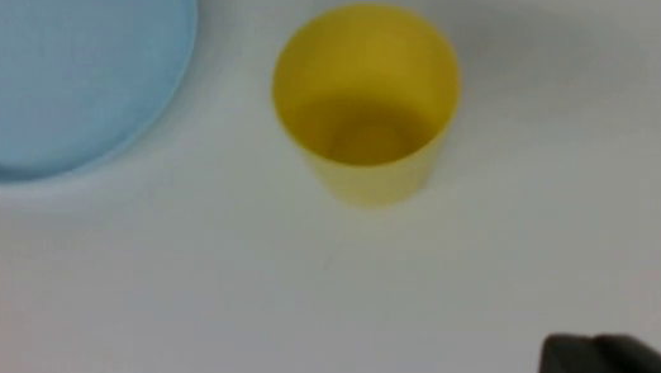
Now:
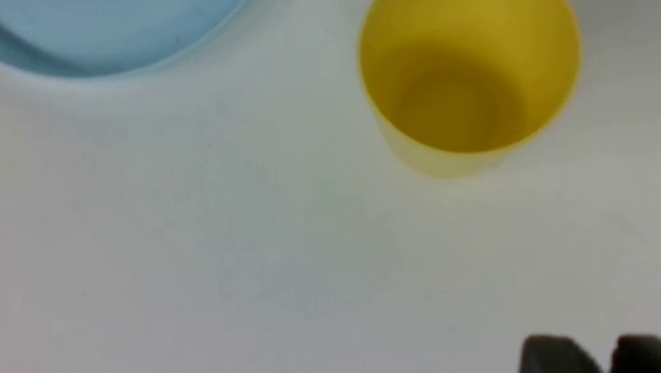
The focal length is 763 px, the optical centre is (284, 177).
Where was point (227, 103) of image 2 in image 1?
[173, 181]
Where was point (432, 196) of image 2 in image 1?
[369, 228]
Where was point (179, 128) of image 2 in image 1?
[133, 211]
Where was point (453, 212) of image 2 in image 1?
[391, 239]
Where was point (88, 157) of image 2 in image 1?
[52, 253]
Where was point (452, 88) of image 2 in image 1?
[368, 130]
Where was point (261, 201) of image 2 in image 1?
[217, 261]
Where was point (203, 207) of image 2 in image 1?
[165, 277]
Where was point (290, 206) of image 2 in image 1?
[244, 261]
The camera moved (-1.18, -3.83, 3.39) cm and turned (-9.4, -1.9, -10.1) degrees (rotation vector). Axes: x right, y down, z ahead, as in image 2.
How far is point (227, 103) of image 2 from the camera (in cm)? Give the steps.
Same point in image 1: (173, 181)
Lens distortion: small
With the camera's turn undone = (173, 181) rotated by (9.4, 1.9, 10.1) degrees = (209, 38)
Disparity in y = 38 - 103 = -65 px
Pixels from centre = 38 - 177 = -139 px
Depth = (focal length * move down - pixels from centre * move ahead) / disparity = (763 * (-3.83) - (-139) * 3.39) / (-65) = (-2922.29 - (-471.21)) / (-65) = -2451.08 / (-65) = 37.7 cm
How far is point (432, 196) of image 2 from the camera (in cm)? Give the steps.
Same point in image 1: (369, 228)
Lens distortion: small
With the camera's turn undone = (369, 228) rotated by (9.4, 1.9, 10.1) degrees = (395, 120)
Disparity in y = 120 - 196 = -76 px
Pixels from centre = 120 - 177 = -57 px
Depth = (focal length * move down - pixels from centre * move ahead) / disparity = (763 * (-3.83) - (-57) * 3.39) / (-76) = (-2922.29 - (-193.23)) / (-76) = -2729.06 / (-76) = 35.9 cm
